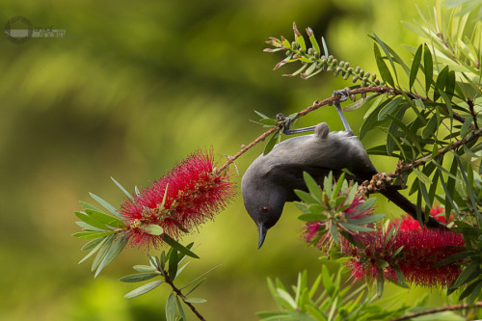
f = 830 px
Question: How long do you think the red bottlebrush flower at x=407, y=257 is? Round it.
Answer: Roughly 7 centimetres.

Question: How far is the grey bird at x=316, y=163 located from the red bottlebrush flower at x=407, y=257? Round it.
Answer: I'd say 10 centimetres.

